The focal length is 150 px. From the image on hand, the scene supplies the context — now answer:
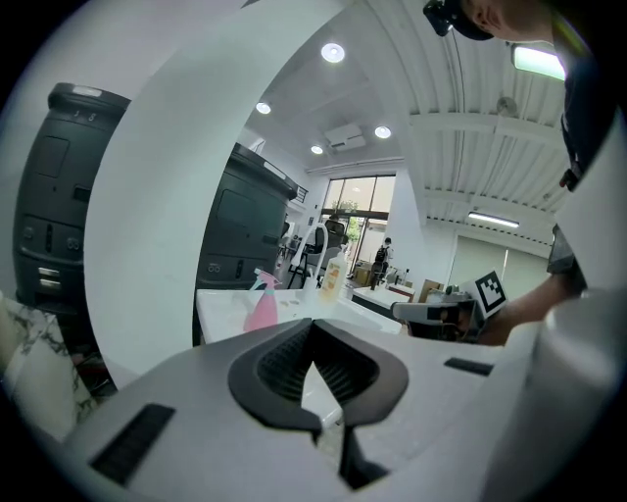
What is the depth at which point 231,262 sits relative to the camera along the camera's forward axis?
584mm

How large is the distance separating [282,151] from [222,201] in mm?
6673

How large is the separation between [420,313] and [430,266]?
5.009 metres

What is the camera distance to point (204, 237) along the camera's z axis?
1.558 feet

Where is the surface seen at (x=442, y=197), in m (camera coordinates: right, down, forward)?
(2.797, -1.127, 2.511)

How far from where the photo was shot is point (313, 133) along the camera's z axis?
4.735 m

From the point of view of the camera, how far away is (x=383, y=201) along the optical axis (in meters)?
5.252

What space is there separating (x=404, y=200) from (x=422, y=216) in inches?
46.04

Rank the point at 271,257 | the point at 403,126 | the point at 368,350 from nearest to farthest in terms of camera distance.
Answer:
the point at 368,350 → the point at 271,257 → the point at 403,126

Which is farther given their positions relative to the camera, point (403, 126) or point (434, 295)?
point (434, 295)

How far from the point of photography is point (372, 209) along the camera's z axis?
5504mm

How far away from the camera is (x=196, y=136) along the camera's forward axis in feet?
0.589

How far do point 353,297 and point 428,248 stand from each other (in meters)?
4.271

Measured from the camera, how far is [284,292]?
2.137 ft

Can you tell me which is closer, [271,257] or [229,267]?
[229,267]

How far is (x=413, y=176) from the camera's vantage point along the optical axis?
2.219m

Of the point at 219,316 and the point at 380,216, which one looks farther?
the point at 380,216

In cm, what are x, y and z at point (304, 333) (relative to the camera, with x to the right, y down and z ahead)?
(-0.6, 5.9, 9.5)

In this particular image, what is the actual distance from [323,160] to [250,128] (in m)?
3.438

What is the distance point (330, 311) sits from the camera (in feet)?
2.514

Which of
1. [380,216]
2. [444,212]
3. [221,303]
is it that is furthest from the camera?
[380,216]

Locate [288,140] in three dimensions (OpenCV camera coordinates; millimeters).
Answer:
(-1018, -4457, 5214)

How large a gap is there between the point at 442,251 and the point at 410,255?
3.239ft
